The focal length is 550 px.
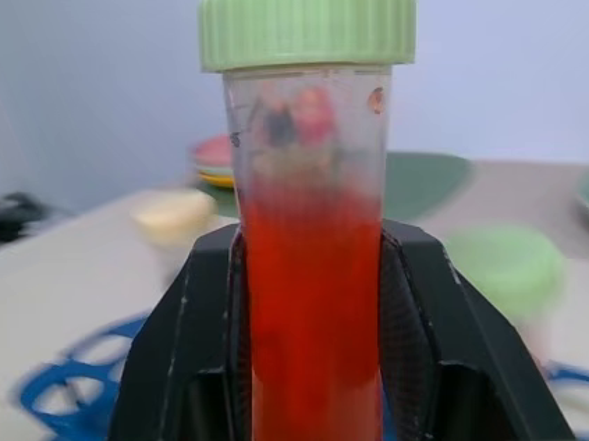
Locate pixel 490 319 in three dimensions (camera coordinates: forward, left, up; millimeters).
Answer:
(71, -25, -13)

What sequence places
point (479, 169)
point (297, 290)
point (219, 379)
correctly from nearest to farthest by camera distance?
point (219, 379) < point (297, 290) < point (479, 169)

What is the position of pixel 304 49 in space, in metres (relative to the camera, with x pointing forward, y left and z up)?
(0.070, -0.001, 0.022)

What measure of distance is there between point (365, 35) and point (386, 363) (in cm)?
5.1

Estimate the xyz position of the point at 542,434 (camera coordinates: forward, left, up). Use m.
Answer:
(0.065, -0.029, -0.025)

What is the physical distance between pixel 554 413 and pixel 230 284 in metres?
0.04

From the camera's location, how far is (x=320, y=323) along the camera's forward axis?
0.09 m

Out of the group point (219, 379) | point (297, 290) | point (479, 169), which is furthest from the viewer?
point (479, 169)

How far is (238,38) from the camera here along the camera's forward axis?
2.83 inches

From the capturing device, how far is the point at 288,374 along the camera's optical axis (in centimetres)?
9.0

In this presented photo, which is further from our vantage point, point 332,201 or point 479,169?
point 479,169

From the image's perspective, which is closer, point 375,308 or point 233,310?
point 233,310

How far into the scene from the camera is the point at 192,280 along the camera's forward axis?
0.08 metres

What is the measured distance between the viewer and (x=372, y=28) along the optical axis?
0.07 metres

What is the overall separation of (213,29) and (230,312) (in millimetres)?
38

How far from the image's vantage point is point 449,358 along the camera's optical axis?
0.07m

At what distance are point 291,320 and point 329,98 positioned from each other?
0.114 ft

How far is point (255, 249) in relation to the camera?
0.09 metres

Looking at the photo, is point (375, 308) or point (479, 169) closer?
point (375, 308)

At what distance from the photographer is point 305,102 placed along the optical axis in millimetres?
75

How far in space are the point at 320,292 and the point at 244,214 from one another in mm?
17

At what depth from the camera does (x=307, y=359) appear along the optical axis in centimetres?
8.9

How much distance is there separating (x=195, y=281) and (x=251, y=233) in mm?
13
